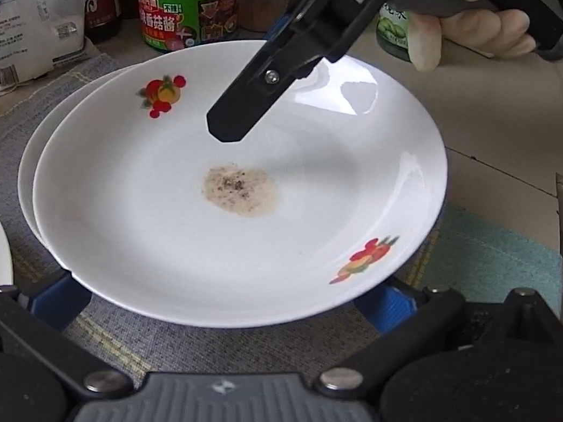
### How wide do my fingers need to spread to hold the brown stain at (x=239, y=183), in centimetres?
approx. 3.4 cm

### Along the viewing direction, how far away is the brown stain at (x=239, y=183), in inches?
approx. 7.1 in

